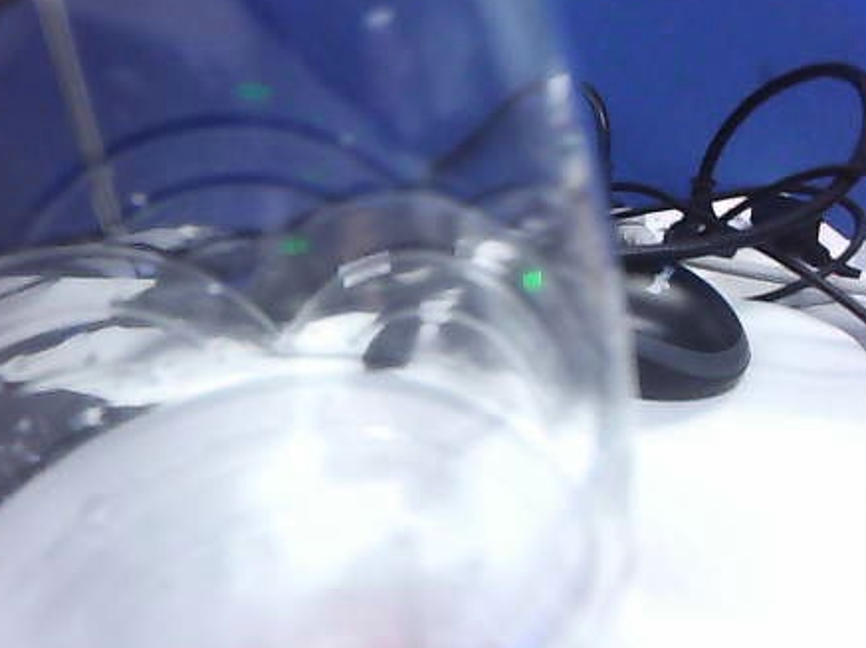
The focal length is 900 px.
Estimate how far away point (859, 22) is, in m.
0.415
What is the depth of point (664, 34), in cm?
46.3
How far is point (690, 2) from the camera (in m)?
0.450
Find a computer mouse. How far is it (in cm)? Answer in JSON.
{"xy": [690, 335], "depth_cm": 28.0}
